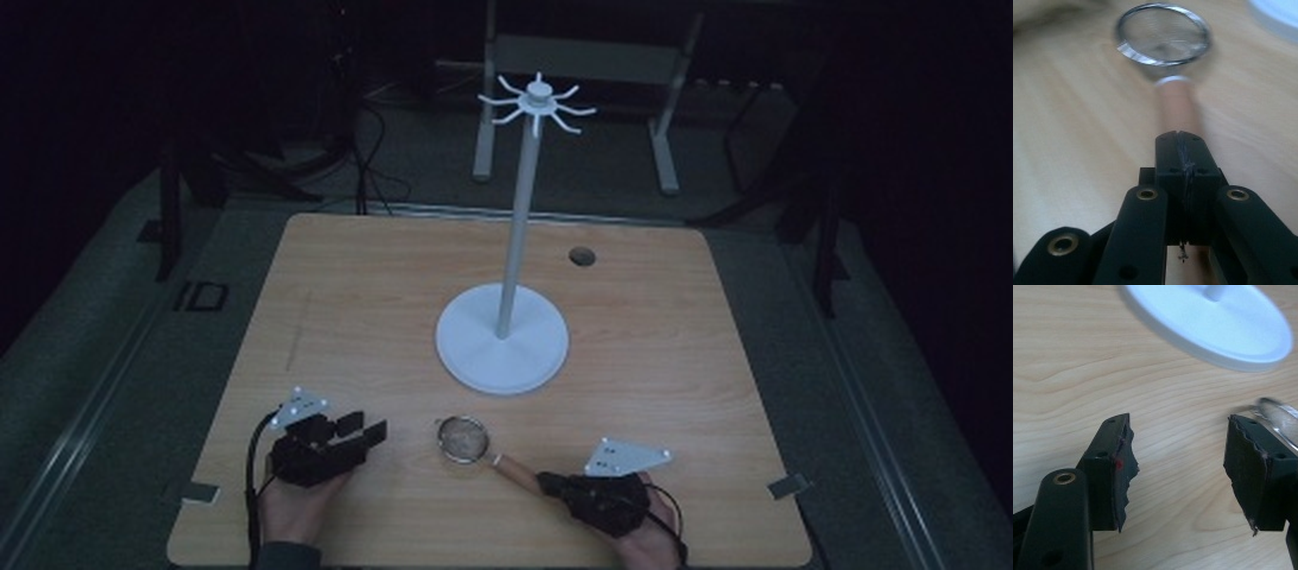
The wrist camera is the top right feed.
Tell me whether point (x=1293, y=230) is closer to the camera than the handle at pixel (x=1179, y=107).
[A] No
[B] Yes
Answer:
B
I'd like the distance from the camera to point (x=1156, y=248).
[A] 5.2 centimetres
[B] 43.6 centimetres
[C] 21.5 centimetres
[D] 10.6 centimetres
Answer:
A
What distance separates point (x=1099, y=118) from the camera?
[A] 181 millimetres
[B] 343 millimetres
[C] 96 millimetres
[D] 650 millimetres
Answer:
A
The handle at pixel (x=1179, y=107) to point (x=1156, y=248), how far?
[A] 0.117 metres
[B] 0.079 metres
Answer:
A
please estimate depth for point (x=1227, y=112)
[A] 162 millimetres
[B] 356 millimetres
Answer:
A
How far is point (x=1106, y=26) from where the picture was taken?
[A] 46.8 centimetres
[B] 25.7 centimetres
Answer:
B
